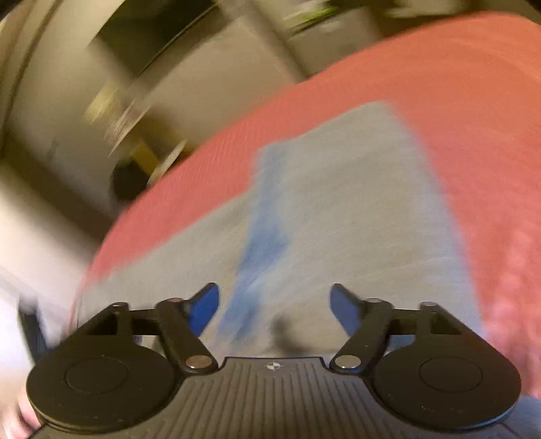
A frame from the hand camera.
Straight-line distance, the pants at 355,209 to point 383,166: 0.050 metres.
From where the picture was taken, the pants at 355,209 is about 0.197 metres away.
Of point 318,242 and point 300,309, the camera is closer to point 300,309.
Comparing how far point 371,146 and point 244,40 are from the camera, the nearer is point 371,146.
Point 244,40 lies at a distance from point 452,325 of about 1.938 metres.
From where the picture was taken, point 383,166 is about 0.203 metres away.
